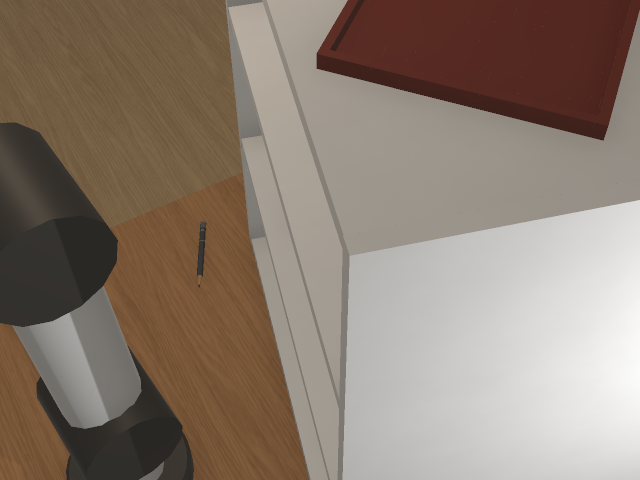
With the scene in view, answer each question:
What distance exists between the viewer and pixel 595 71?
0.60 meters

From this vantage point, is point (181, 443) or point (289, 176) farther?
point (181, 443)

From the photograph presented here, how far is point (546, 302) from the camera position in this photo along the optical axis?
59.8cm

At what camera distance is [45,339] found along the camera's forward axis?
29.46 inches

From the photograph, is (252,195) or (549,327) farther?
(252,195)

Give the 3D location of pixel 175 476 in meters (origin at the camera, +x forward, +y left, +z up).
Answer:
(1.014, 0.157, -0.257)

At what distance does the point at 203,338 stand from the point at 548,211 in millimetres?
708

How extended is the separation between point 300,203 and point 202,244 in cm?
48.8

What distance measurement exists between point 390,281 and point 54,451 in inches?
26.47

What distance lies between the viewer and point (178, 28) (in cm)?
252.4

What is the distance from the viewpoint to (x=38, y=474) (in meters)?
1.05

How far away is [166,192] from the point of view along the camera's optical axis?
2.15m

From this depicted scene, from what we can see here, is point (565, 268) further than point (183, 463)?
No

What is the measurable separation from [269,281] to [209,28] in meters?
1.48

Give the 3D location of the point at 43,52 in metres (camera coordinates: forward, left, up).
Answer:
(2.465, 0.731, 0.496)

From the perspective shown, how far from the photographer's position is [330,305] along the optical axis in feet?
2.36

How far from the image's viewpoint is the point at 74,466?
3.354ft
